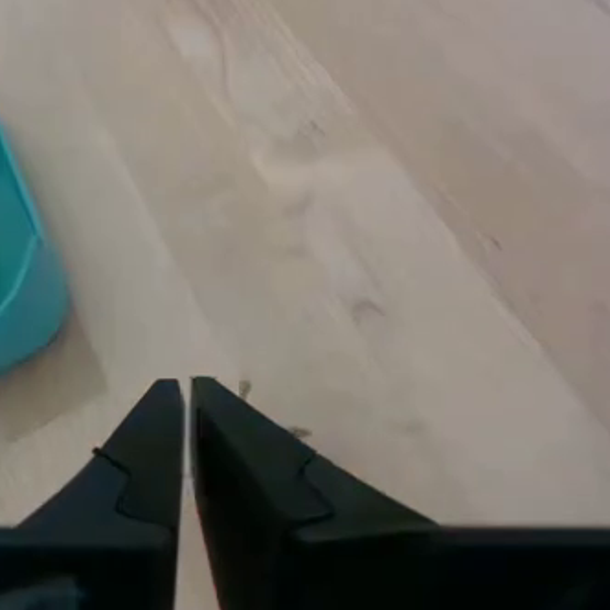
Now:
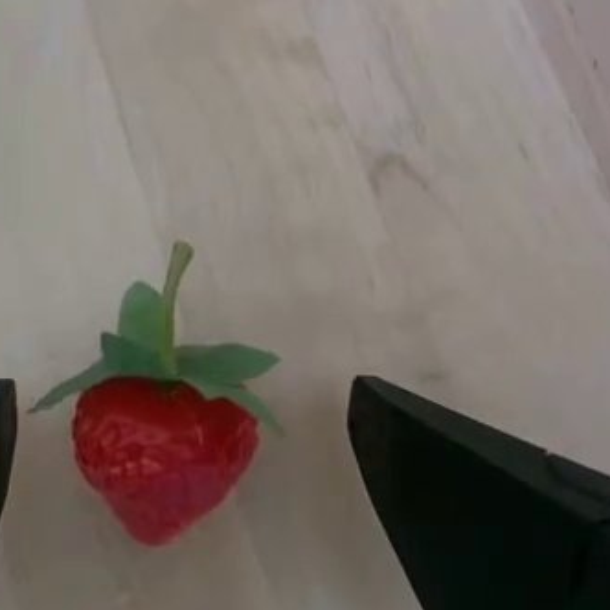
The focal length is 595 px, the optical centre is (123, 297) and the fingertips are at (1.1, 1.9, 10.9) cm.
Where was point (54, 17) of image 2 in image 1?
[155, 263]
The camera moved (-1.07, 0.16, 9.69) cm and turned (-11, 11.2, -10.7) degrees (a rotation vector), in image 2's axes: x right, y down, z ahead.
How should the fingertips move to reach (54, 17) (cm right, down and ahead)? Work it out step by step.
In image 1: (155, 263)
Lens distortion: small
With the camera's turn undone = (155, 263) rotated by (11, -11.2, 10.7) degrees = (55, 141)
Parallax in y = 141 − 17 = 124 px
Pixels from centre = 141 − 297 = -156 px
Depth = (focal length × move down − pixels from centre × move ahead) / parallax = (595 × 0.16 − (-156) × 9.69) / 124 = (95.2 − (-1511.64)) / 124 = 1606.84 / 124 = 13.0 cm
Right of the camera = (x − centre x) × depth / focal length = (54 − 123) × 13.0 / 595 = -1.5 cm
Down from the camera = (y − centre y) × depth / focal length = (17 − 297) × 13.0 / 595 = -6.1 cm
From the fingertips = (right, down, depth) − fingertips = (-1.5, -6.1, 13.0) − (1.1, 1.9, 10.9) = (-2.6, -8.0, 2.1) cm
Between the fingers? no
